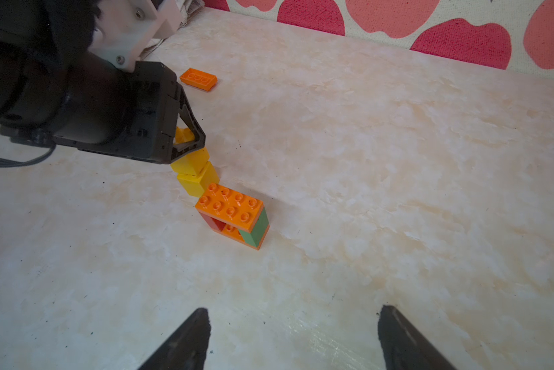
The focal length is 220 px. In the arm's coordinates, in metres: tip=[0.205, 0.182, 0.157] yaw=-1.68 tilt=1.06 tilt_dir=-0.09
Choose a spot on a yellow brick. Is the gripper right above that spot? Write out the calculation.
Yellow brick: pixel (196, 184)
Going straight down, the gripper lands at: (299, 340)
Error right in the picture ≈ -0.115 m
Error up in the picture ≈ 0.139 m
Picture right, in the arm's axes = (cos(yaw), sin(yaw)) = (cos(-1.68), sin(-1.68)) = (-0.109, -0.994)
Picture up, in the arm's axes = (-sin(yaw), cos(yaw)) = (0.994, -0.109)
Move = error right × picture right + error up × picture up = -0.115 × (-0.109, -0.994) + 0.139 × (0.994, -0.109) = (0.151, 0.099) m
New position = tip + move = (0.205, 0.182) + (0.151, 0.099) = (0.356, 0.281) m
Length of the move = √(0.151² + 0.099²) = 0.181 m
Lined up (within 0.02 m)? 0.181 ≥ 0.02, so no
